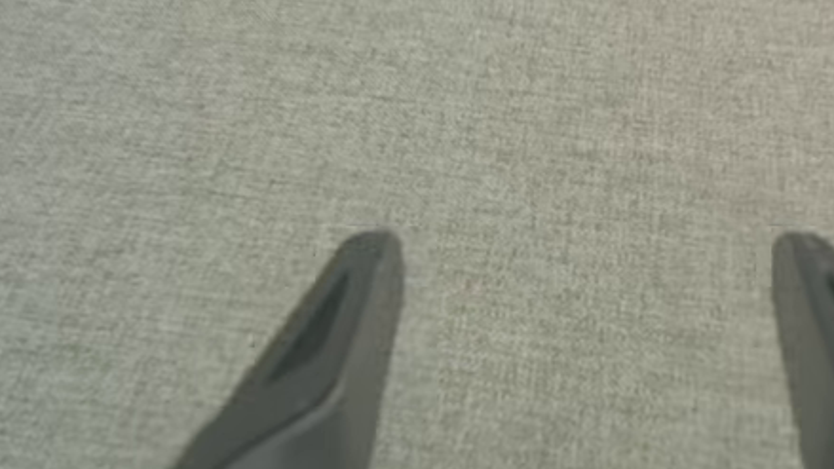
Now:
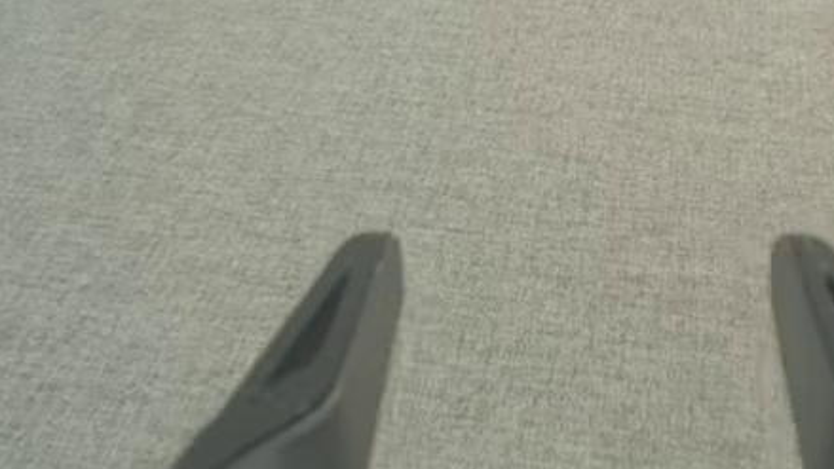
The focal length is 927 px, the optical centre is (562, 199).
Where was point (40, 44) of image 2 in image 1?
out of view
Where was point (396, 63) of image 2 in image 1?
out of view
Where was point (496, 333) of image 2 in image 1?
[426, 210]
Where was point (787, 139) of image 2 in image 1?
[758, 5]
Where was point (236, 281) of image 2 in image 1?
[130, 152]
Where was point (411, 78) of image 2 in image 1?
out of view
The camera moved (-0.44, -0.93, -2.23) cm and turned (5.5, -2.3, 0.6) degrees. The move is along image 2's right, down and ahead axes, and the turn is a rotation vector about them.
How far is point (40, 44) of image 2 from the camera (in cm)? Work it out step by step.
Match in image 1: out of view, so can't triangulate
Estimated depth ~ 26.7 cm
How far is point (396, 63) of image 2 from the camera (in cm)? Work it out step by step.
Match in image 1: out of view, so can't triangulate
Estimated depth ~ 25.8 cm
